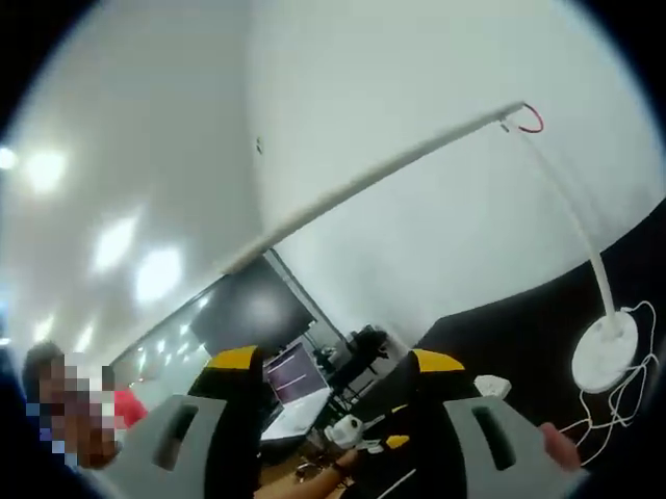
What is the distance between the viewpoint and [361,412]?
25.03 inches

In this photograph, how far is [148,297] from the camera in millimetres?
1829

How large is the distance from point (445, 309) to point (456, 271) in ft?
0.81

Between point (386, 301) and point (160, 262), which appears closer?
point (386, 301)

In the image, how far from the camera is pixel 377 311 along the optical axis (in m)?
1.48

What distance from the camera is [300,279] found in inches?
110.07

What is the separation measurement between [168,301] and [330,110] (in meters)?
2.79

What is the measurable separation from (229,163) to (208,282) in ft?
5.62

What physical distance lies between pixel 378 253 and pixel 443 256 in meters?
0.39

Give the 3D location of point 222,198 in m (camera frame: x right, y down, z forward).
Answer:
(-1.005, -0.483, 1.758)

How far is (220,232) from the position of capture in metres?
2.08

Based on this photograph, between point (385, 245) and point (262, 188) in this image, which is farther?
point (262, 188)

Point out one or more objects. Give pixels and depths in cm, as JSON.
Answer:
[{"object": "dark wall screen", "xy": [250, 312], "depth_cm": 82.8}]

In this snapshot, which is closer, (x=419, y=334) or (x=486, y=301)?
(x=486, y=301)

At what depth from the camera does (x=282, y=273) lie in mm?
2928

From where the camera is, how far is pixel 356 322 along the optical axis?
197.7 centimetres

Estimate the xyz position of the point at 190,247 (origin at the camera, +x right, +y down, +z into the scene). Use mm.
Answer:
(-1448, -40, 1894)

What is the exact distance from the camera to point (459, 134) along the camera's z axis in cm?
17.7
